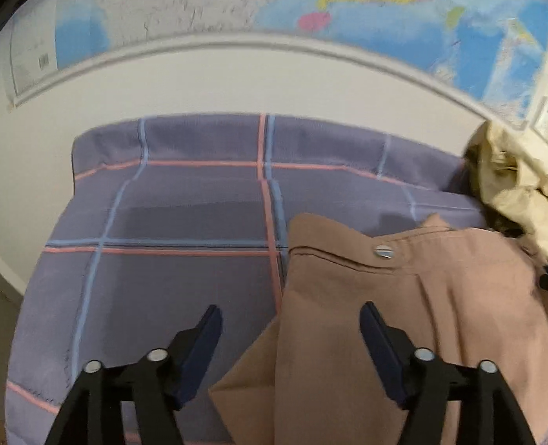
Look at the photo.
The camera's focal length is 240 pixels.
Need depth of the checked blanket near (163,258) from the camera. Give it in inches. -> 7.2 in.
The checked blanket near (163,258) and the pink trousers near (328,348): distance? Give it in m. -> 0.143 m.
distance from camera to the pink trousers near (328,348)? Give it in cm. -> 11.1 cm.
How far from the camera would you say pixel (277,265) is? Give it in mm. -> 185 mm.
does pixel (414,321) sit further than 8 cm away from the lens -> Yes.
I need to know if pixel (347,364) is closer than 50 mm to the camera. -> No.
